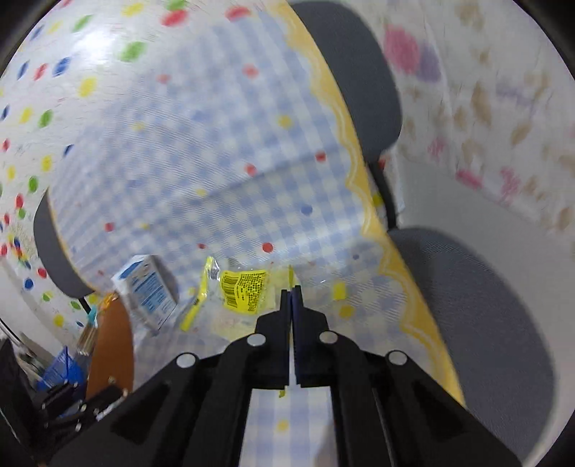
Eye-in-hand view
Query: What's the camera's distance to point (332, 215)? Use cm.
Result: around 29 cm
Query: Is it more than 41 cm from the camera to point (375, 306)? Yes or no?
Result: no
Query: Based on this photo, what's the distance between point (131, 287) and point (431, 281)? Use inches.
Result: around 15 in
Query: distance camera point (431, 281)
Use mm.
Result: around 178 mm
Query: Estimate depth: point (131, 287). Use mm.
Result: around 254 mm
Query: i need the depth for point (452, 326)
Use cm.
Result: around 14 cm
